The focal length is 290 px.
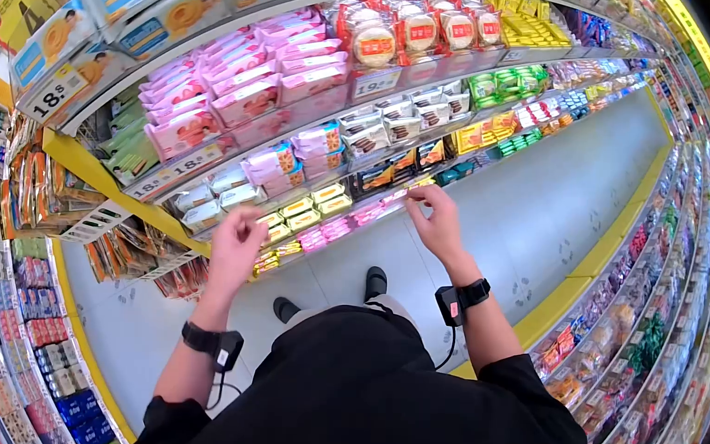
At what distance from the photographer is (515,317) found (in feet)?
5.662

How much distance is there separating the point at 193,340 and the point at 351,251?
1.301 meters

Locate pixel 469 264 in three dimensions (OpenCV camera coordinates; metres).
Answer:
(0.194, 0.069, 0.448)

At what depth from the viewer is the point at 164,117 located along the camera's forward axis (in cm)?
34.6

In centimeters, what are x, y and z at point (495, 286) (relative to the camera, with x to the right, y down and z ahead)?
(101.0, 43.6, 182.1)

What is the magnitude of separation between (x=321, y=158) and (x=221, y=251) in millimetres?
339

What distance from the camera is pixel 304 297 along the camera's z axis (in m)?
1.514

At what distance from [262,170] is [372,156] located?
0.280 metres

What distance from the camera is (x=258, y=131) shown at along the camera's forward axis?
43.8 cm

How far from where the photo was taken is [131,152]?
0.345 meters

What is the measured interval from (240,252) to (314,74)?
0.930ft

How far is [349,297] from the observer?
1565 millimetres

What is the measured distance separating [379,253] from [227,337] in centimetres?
133.6

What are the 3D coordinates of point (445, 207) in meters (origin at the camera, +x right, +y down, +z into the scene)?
(0.152, -0.026, 0.460)

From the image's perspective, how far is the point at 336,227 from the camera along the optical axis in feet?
3.786

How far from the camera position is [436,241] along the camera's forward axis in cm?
45.3

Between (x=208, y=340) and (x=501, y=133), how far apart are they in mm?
1274

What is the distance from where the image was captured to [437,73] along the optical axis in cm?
53.4
